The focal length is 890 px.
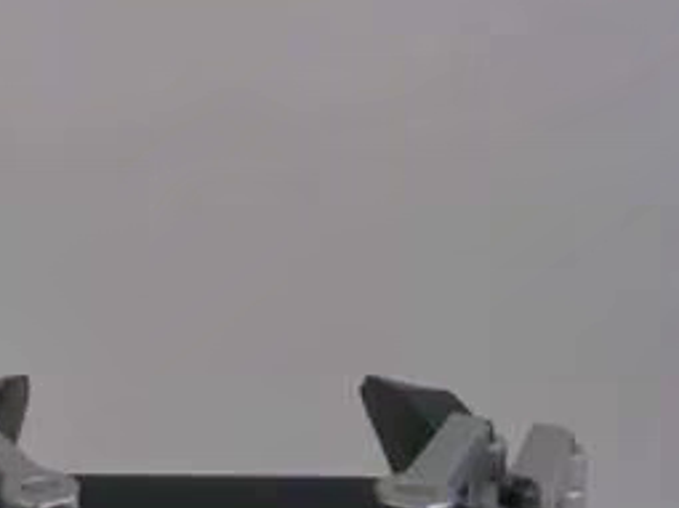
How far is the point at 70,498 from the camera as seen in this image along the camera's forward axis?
0.142 metres

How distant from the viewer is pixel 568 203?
16.08 inches

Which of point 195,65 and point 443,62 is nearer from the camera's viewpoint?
point 443,62

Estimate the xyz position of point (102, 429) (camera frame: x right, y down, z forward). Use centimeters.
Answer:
(-14.9, 11.1, 54.7)

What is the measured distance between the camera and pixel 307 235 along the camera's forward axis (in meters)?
0.492

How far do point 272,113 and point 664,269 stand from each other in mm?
239

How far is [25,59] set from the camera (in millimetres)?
612

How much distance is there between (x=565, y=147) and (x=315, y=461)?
19.2 cm

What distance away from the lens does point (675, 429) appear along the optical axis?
0.371 meters

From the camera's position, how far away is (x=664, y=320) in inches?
14.87

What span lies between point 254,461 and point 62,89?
300 millimetres

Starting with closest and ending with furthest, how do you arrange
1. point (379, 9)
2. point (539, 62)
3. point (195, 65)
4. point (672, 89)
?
1. point (672, 89)
2. point (539, 62)
3. point (379, 9)
4. point (195, 65)

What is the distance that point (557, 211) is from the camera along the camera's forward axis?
0.410m

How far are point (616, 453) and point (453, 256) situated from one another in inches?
4.29

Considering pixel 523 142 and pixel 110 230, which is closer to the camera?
pixel 523 142

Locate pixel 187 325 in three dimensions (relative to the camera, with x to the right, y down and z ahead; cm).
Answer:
(-9.2, 4.3, 52.8)

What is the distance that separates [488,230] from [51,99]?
0.338 meters

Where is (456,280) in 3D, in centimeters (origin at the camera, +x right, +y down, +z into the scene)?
(5.2, 1.2, 43.1)

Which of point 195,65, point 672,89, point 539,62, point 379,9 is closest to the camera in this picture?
point 672,89

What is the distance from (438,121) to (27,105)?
0.314 meters

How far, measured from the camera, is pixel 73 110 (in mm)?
598

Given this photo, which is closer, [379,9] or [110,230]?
[379,9]

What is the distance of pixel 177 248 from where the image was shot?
21.60 inches
